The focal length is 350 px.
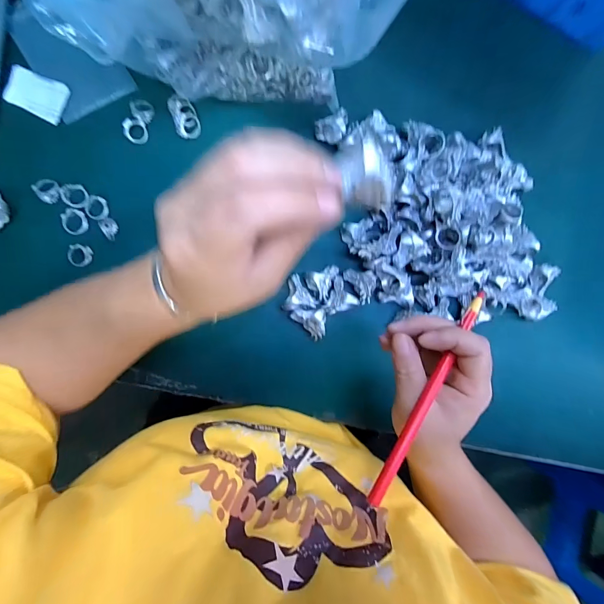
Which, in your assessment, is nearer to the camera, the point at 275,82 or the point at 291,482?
the point at 291,482

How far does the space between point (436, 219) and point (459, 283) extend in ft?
0.234

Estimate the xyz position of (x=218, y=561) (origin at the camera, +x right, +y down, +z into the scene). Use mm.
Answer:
(-42, 131, 178)

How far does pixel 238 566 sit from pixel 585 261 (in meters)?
0.496

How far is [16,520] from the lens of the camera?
0.154 metres

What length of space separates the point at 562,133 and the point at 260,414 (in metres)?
0.484

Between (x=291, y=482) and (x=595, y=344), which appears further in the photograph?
(x=595, y=344)

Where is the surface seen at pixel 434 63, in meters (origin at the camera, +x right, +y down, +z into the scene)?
(0.156, -0.281, 0.418)

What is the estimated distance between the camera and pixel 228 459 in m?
0.237

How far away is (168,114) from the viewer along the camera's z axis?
364 mm

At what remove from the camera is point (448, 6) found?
0.415m

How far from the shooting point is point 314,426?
1.185ft

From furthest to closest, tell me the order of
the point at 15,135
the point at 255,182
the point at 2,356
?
the point at 15,135 > the point at 2,356 > the point at 255,182

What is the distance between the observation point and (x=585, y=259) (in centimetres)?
43.5

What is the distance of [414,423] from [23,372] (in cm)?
25.3

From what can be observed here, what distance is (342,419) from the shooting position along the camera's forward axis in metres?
0.378

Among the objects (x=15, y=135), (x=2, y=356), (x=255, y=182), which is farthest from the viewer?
(x=15, y=135)

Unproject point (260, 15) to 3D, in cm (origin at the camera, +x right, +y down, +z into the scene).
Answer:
(-3.0, -20.7, 25.6)

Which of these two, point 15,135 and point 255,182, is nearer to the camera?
point 255,182

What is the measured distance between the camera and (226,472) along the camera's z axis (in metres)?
0.228

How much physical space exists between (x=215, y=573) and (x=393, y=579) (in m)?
0.097

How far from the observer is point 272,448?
275mm

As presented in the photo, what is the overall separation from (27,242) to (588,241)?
629mm
